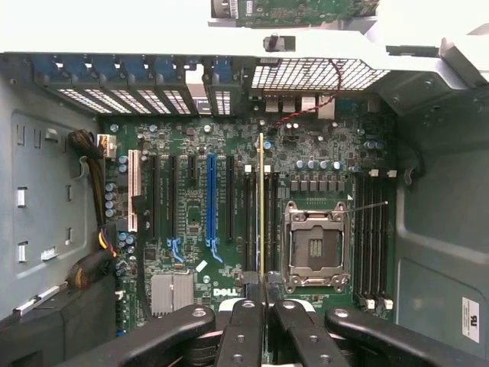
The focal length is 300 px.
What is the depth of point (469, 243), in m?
0.237
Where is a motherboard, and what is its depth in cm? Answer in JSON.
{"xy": [308, 180], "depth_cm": 33.3}
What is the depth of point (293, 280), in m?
0.330
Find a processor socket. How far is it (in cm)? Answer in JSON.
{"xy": [316, 235], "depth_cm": 33.3}
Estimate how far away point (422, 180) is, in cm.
30.1
